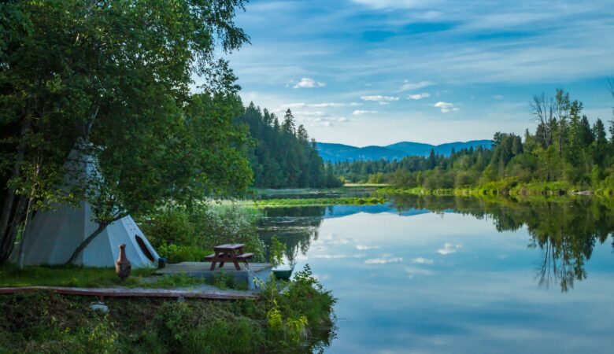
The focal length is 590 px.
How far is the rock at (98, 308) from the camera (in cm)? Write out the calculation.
Opposite edges: (89, 305), (109, 310)
Physical size: about 37.8 cm
Size in pixels = sqrt((109 - 89)^2 + (310 - 305)^2) = 21 px
Depth = focal length * physical size / size in pixels = 590 * 37.8 / 21 = 1062.0 cm
